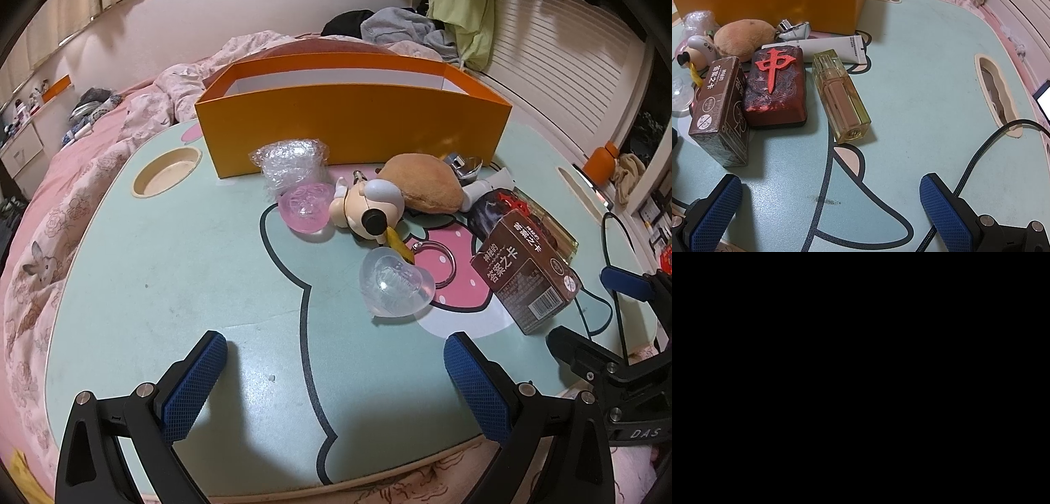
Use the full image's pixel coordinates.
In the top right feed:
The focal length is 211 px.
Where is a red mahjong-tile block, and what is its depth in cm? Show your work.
Location: (777, 84)
Opposite edges: (745, 88), (805, 85)
Span in pixels = sqrt((805 - 745)^2 + (88 - 85)^2) = 60 px
Actual span ≈ 3.7 cm
Depth = focal length * actual span / span in pixels = 211 * 3.7 / 60 = 13.0 cm
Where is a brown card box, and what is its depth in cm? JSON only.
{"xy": [722, 111], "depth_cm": 9.4}
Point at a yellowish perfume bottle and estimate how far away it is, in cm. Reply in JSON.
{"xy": [842, 98], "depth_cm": 12.9}
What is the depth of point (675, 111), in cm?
14.5
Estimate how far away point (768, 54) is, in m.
0.138
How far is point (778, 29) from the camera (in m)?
0.173
